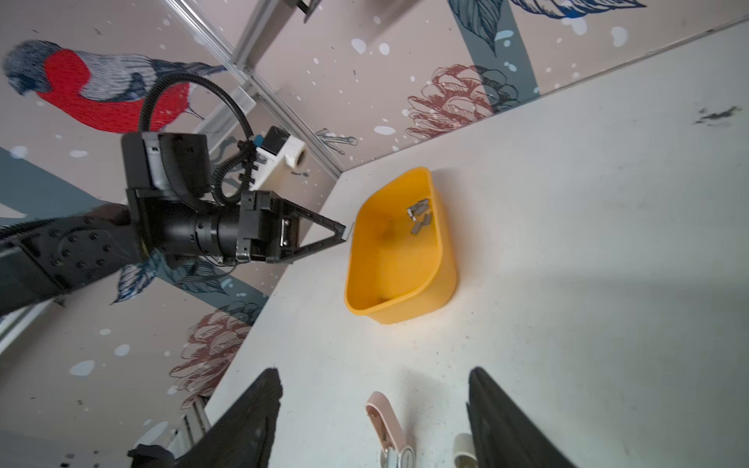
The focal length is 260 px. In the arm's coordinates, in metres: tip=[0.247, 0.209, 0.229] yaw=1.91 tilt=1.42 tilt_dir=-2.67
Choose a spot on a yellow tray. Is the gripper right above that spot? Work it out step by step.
Yellow tray: pixel (402, 280)
Spot straight below the gripper: below the image
Gap right in the image ~ -0.100 m
Gap up in the image ~ 0.241 m
Image right, in the arm's axes = (cos(yaw), sin(yaw)) = (cos(1.91), sin(1.91)) = (-0.333, 0.943)
Image up, in the arm's axes = (-sin(yaw), cos(yaw)) = (-0.943, -0.333)
Move = gap right * image right + gap up * image up = -0.100 * (-0.333, 0.943) + 0.241 * (-0.943, -0.333) = (-0.194, -0.175) m
New position = tip + move = (0.247, 0.209) + (-0.194, -0.175) = (0.053, 0.034) m
Distance to move = sqrt((-0.194)**2 + (-0.175)**2) = 0.261 m
Lined up (within 0.02 m)? 0.261 >= 0.02, so no
